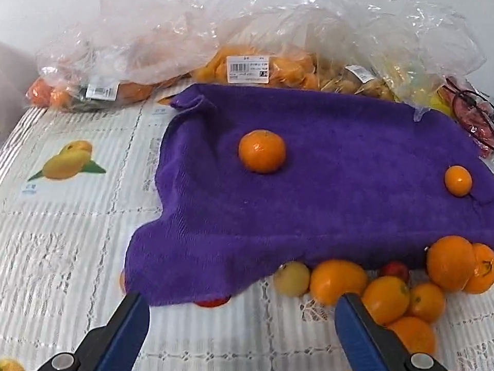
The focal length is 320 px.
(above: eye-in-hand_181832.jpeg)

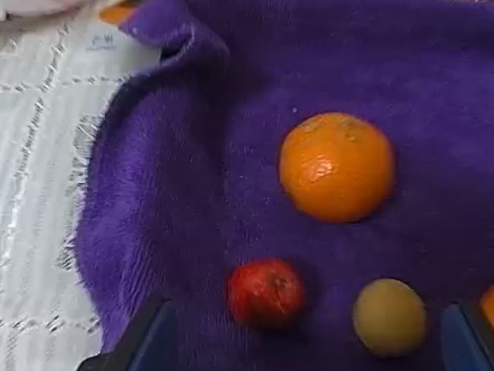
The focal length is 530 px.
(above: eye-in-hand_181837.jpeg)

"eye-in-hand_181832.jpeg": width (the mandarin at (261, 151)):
43 millimetres
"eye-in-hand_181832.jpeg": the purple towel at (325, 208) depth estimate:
268 millimetres
